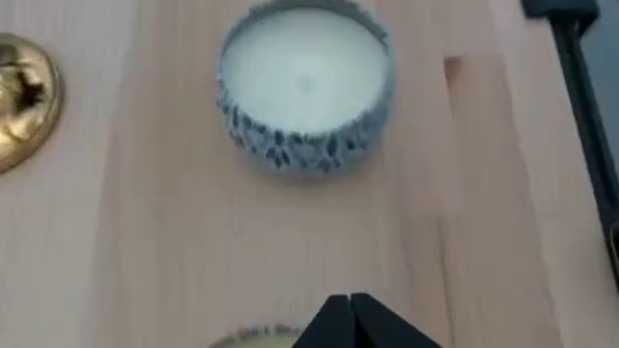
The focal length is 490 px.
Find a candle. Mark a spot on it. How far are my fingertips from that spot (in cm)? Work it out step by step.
Where the fingertips would meet: pixel (344, 311), depth ≈ 11.0 cm
Candle: pixel (306, 76), depth ≈ 16.7 cm
Ahead = object depth - fingertip depth = 16.7 - 11.0 = 5.7 cm
Right of the fingertips ≈ -0.8 cm
Down from the fingertips ≈ -7.0 cm
Total distance = sqrt(ahead^2 + right^2 + down^2) = sqrt(5.7^2 + (-0.8)^2 + (-7.0)^2) = 9.1 cm
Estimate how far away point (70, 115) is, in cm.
19.6
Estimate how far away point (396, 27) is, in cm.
39.2
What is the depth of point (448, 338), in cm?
30.5
